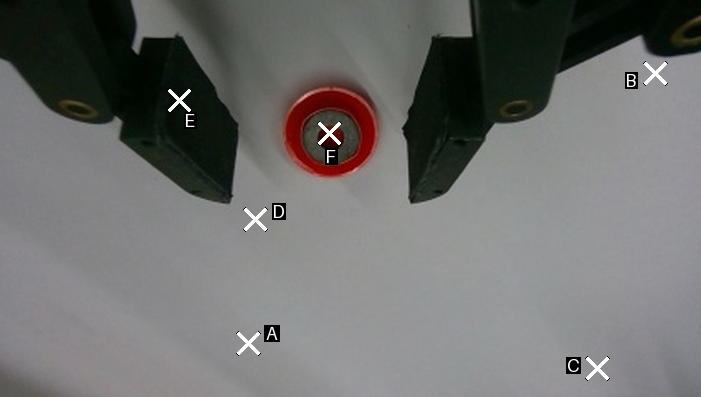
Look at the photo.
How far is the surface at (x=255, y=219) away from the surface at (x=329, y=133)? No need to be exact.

Roughly 42 mm in a straight line.

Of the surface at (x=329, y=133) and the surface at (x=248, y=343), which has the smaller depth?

Going with the surface at (x=329, y=133).

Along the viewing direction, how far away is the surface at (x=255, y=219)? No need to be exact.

Looks like 129 mm.

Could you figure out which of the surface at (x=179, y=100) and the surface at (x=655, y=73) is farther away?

The surface at (x=655, y=73) is more distant.

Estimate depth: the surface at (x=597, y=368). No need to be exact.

The depth is 190 mm.

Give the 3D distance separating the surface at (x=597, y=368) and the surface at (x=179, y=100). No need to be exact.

231 mm

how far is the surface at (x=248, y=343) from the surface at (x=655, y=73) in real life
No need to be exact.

approx 183 mm

